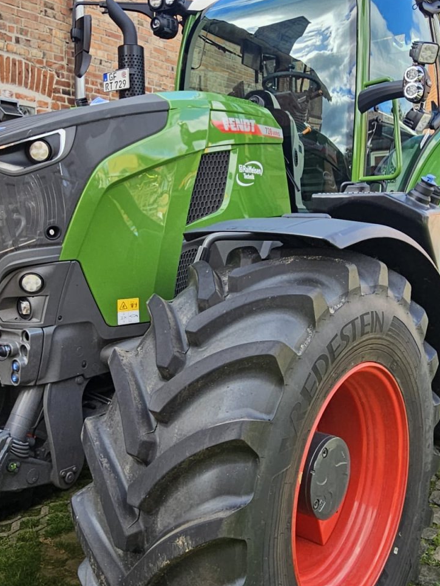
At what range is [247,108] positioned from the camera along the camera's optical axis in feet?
8.12

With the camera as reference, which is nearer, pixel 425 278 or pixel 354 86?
pixel 425 278

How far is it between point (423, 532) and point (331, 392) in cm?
105

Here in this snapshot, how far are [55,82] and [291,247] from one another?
4762mm

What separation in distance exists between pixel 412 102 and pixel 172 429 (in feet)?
6.23

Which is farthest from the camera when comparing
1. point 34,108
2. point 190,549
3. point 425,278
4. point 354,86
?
point 34,108

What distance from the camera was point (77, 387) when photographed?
2016 mm

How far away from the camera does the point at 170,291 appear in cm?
221

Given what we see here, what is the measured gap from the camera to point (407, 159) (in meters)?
3.14

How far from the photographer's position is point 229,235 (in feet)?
6.18

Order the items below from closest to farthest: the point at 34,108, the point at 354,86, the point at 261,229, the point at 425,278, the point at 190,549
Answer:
the point at 190,549 < the point at 261,229 < the point at 425,278 < the point at 354,86 < the point at 34,108

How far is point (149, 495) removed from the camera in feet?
4.70

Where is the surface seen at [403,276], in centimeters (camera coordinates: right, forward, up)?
(59, 217, 6)

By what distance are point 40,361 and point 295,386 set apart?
2.61ft

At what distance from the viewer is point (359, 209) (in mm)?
2334

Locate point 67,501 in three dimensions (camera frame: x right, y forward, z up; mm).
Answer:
(-661, 2947, -902)

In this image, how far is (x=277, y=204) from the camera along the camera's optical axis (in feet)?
8.53

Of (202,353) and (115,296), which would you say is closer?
(202,353)

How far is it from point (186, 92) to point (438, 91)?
78.7 inches

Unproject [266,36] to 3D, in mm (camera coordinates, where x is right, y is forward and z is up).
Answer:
(209, 2911, 1146)

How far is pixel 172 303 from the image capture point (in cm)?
177

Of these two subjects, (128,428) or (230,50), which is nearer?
(128,428)

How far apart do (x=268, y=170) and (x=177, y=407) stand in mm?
1308
